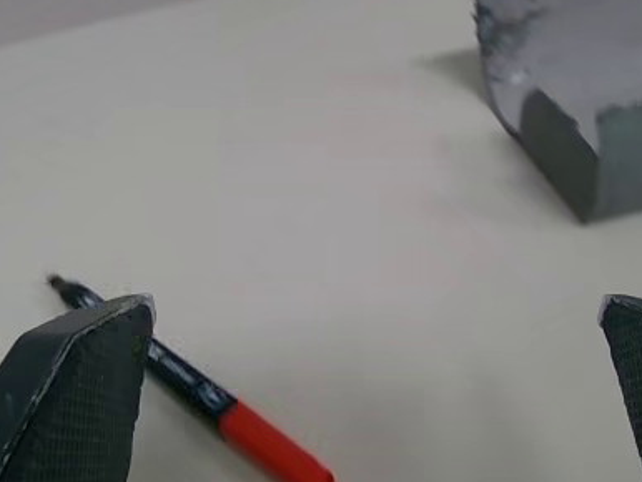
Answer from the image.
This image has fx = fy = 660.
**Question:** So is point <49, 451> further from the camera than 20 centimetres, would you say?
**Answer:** nope

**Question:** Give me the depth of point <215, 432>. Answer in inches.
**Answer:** roughly 7.0 inches

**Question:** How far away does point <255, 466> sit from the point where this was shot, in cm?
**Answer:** roughly 16.7 centimetres

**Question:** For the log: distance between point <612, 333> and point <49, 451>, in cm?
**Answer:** roughly 8.0 centimetres

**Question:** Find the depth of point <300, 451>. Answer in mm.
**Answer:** roughly 161 millimetres

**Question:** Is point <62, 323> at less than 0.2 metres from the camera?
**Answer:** yep

